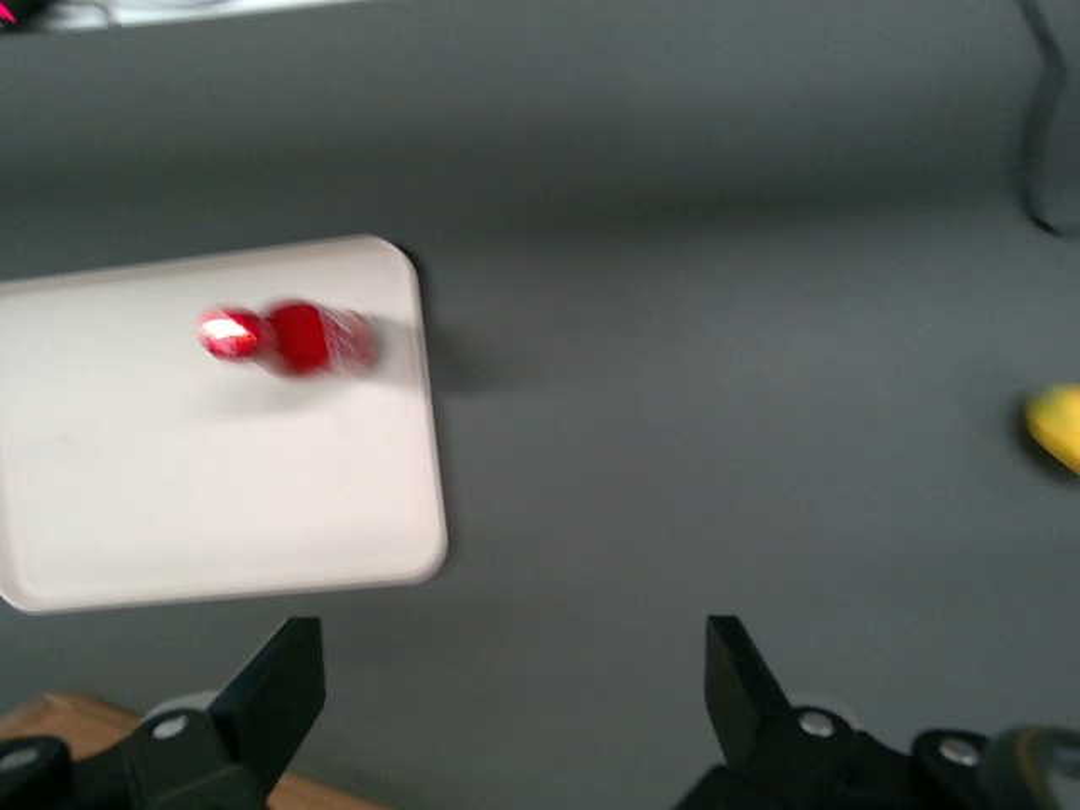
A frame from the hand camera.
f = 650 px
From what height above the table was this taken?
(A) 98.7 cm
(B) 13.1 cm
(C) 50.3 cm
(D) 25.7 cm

C

